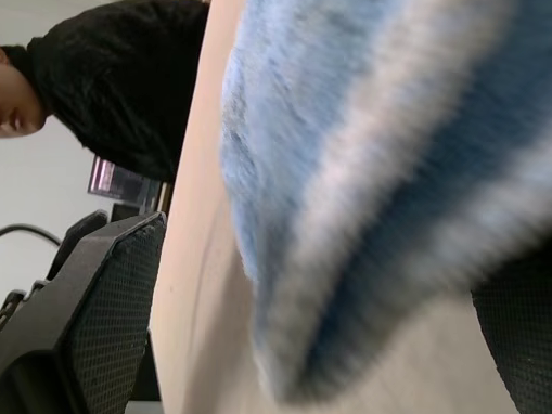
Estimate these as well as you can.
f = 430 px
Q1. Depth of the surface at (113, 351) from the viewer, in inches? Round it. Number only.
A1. 3

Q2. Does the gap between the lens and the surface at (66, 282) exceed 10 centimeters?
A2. no

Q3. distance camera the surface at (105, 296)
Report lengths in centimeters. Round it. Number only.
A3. 7

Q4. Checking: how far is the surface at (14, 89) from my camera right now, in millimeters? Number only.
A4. 884

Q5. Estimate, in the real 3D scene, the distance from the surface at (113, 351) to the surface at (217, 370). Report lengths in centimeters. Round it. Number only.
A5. 21

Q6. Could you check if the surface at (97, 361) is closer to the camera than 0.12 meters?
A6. yes

